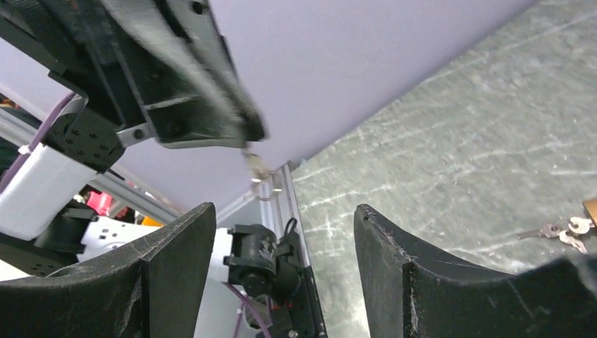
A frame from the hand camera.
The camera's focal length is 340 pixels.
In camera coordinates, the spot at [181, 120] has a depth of 182 mm.
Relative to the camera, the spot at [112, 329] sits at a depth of 67 mm.
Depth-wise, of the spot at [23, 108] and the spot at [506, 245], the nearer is the spot at [506, 245].
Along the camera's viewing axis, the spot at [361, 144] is 671 mm out.
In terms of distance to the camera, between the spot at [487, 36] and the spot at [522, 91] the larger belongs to the spot at [487, 36].
